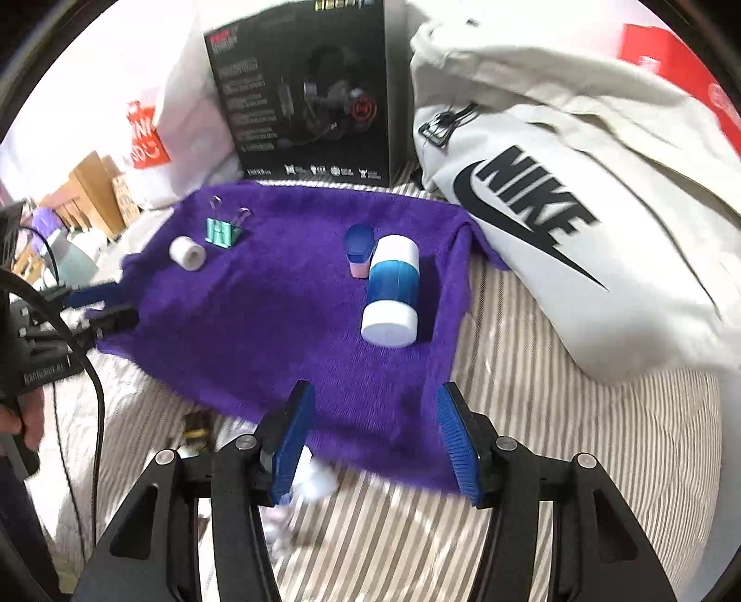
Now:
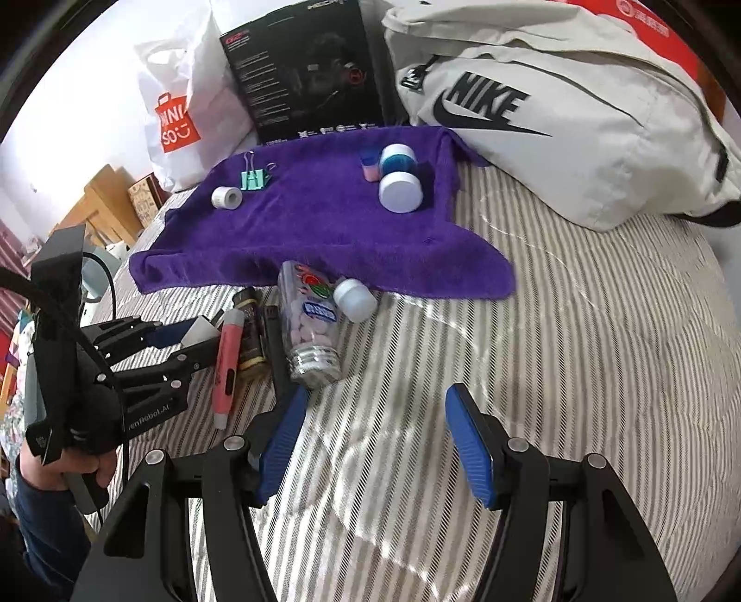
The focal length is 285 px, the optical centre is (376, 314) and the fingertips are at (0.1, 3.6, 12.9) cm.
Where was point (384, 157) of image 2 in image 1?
[377, 259]
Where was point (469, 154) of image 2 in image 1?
[489, 256]
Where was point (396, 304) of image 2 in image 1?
[360, 483]
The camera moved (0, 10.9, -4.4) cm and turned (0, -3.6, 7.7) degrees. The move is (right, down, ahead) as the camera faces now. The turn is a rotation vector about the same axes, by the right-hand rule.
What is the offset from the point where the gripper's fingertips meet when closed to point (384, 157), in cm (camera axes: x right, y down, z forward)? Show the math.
Match in image 1: (377, 259)
Lens distortion: too large to triangulate
Depth by eye ~ 24.0 cm
Right of the camera ~ 0.8 cm
Down from the camera ~ -14.9 cm
Offset = (right, down, depth) - fingertips = (0.8, -14.9, 24.0) - (0.1, 3.6, 12.9) = (0.7, -18.5, 11.1) cm
Between the fingers? no
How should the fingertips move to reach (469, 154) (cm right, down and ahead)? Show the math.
Match in image 1: (489, 256)
Lens distortion: too large to triangulate
Depth by eye ~ 26.1 cm
Right of the camera ~ 10.1 cm
Down from the camera ~ -17.3 cm
Offset = (right, down, depth) - fingertips = (10.1, -17.3, 26.1) - (0.1, 3.6, 12.9) = (10.0, -20.9, 13.2) cm
Between the fingers? no
